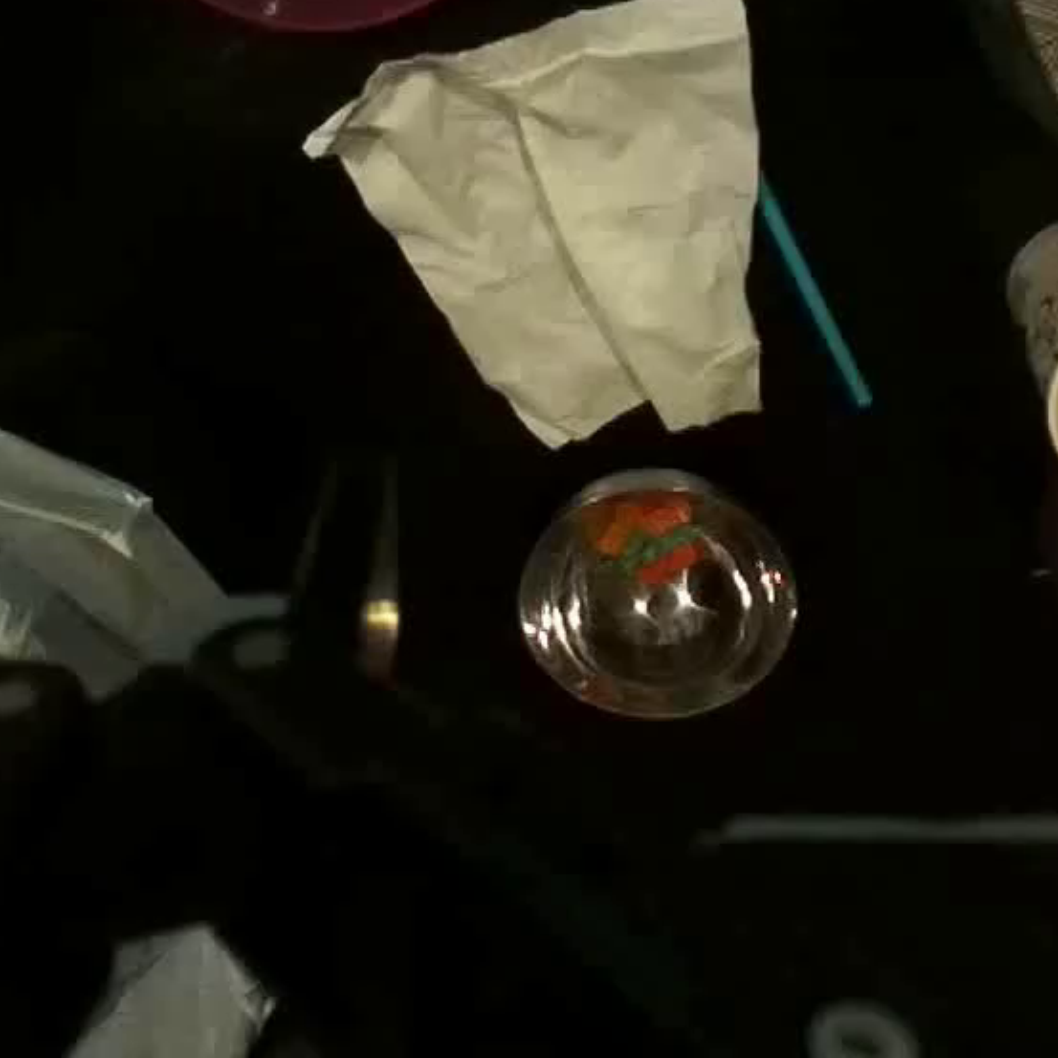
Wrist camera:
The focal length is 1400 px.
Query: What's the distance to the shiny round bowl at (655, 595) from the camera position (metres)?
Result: 0.655 metres
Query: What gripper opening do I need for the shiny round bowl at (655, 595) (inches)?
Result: 4.7 inches
